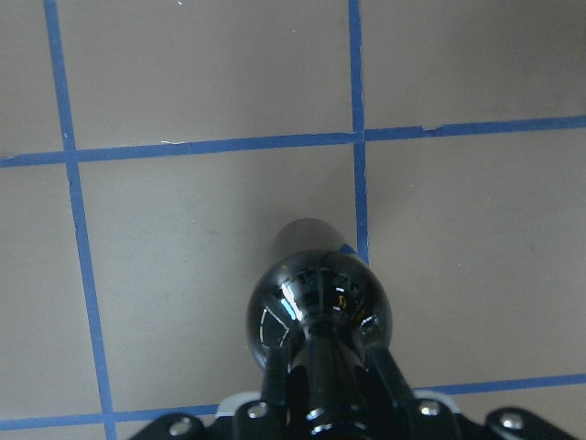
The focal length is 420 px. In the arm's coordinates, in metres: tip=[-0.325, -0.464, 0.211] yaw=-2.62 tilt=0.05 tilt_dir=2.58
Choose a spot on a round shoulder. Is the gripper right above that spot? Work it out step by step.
Round shoulder: at (316, 303)
Where the gripper would land: (303, 250)
Error right in the image ≈ -0.002 m
Error up in the image ≈ 0.016 m (measured parallel to the ground, though from here the point appears below the landing spot)
Image right, in the arm's axes = (cos(yaw), sin(yaw)) = (cos(-2.62), sin(-2.62)) = (-0.867, -0.498)
Image up, in the arm's axes = (-sin(yaw), cos(yaw)) = (0.498, -0.867)
Move = error right × image right + error up × image up = -0.002 × (-0.867, -0.498) + 0.016 × (0.498, -0.867) = (0.010, -0.013) m
Target = tip + move = (-0.325, -0.464) + (0.010, -0.013) = (-0.315, -0.477) m
Distance to move = √(0.010² + (-0.013)²) = 0.016 m
Lined up (within 0.02 m)? 0.016 < 0.02, so yes
